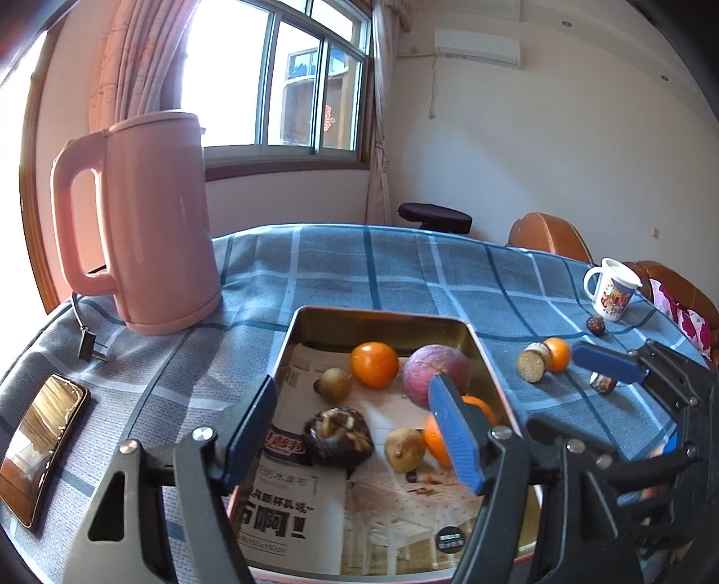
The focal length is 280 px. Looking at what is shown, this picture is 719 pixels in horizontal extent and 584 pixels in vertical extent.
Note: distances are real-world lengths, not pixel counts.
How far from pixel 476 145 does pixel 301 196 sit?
164.5 cm

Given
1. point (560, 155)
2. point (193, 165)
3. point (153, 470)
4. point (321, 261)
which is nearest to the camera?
point (153, 470)

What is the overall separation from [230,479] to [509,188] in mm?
2635

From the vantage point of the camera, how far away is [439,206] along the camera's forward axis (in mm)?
2215

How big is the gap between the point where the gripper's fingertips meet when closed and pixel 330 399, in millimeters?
76

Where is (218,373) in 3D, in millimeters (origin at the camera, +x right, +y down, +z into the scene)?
(-113, 57, 209)

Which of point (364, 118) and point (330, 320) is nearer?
point (330, 320)

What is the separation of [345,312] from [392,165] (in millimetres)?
2557

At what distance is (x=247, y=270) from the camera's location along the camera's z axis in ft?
1.165

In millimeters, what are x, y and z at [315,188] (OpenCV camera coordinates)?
(-232, -765, 1651)

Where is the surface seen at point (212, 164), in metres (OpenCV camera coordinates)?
(-0.603, -0.622, 0.966)

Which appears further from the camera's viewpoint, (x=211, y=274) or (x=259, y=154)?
(x=259, y=154)

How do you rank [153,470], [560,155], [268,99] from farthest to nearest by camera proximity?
1. [560,155]
2. [268,99]
3. [153,470]

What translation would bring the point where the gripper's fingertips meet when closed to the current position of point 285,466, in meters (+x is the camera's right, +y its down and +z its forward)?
(-0.040, 0.062, 0.014)

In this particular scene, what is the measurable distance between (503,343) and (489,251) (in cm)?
20.3

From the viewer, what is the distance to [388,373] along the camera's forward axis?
7.93 inches

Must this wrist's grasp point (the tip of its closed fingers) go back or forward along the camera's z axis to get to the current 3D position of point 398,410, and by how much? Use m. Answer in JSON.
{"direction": "forward", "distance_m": 0.065}

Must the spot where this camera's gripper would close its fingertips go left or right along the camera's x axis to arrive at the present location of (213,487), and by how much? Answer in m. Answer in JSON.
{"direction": "left", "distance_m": 0.037}

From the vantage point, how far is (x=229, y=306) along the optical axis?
30.7cm

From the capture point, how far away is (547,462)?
6.1 centimetres

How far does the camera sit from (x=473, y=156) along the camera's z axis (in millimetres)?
2000

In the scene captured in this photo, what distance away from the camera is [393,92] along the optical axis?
2.000 metres

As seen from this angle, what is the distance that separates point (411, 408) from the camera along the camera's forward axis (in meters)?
0.198

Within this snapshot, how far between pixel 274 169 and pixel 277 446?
1.423 metres

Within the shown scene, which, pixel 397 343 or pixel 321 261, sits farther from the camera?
pixel 321 261

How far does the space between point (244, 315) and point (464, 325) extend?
225 millimetres

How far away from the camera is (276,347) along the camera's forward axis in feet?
0.811
